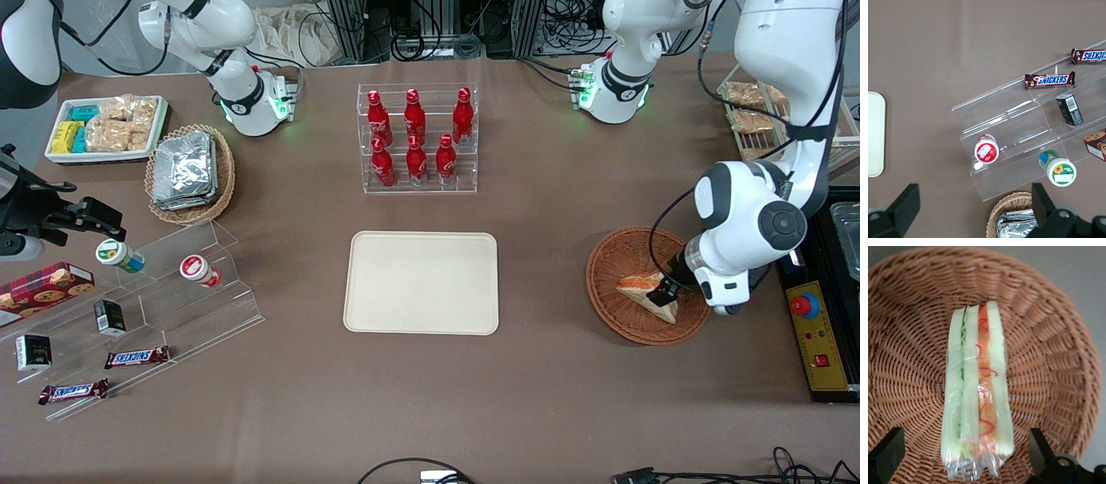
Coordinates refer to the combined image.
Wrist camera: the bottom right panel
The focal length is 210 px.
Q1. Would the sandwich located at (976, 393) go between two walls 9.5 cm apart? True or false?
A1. true

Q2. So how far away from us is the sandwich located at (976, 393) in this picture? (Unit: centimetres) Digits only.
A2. 15.4

